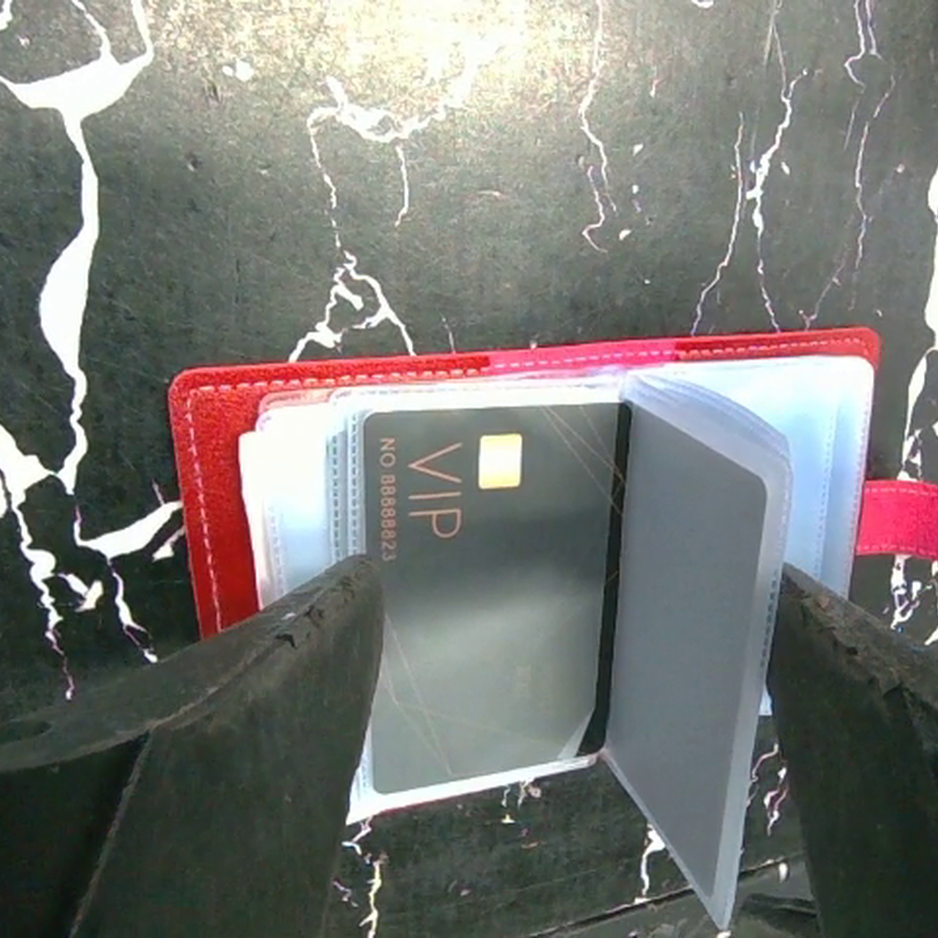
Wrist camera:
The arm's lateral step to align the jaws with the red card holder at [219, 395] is 6.1 centimeters to the left.
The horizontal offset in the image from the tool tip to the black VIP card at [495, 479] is 1.4 centimeters to the left.
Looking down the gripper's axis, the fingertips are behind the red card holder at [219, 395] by 2.4 centimeters.
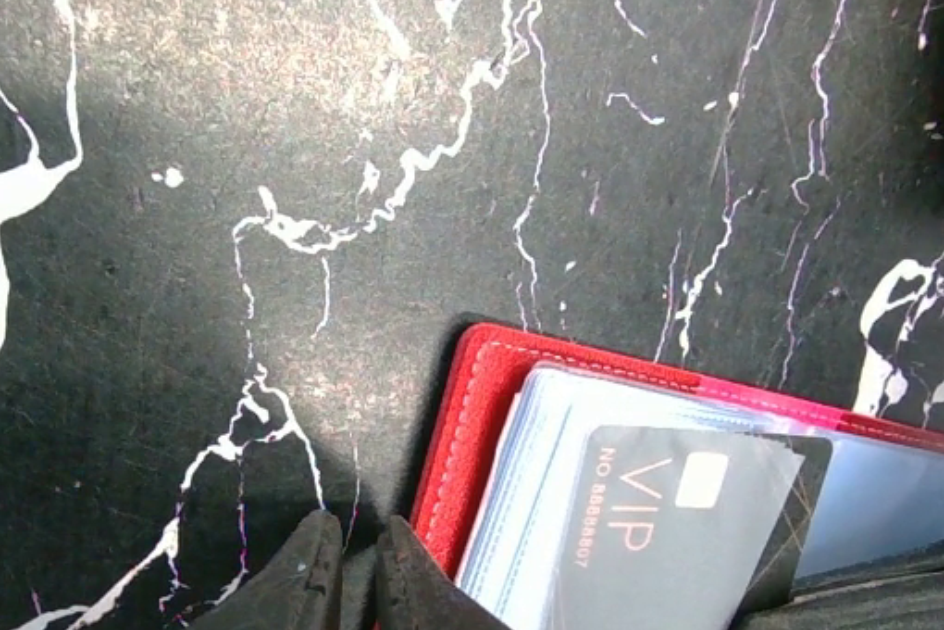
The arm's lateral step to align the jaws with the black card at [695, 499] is 7.0 centimeters to the right.
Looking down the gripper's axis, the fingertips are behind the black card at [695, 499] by 1.3 centimeters.
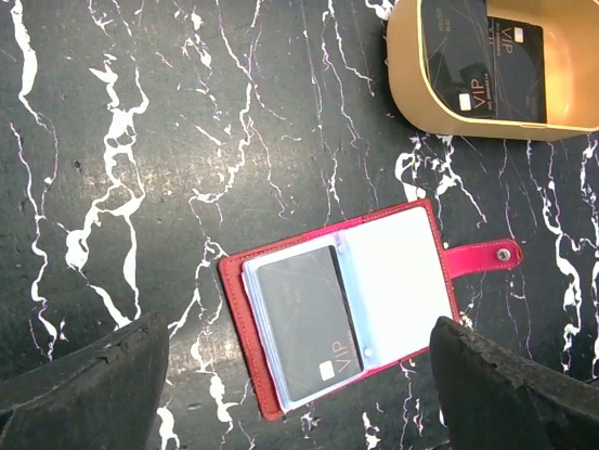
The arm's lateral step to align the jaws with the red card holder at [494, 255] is 13.8 centimeters to the right.
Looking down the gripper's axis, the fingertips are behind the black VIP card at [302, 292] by 8.8 centimeters.
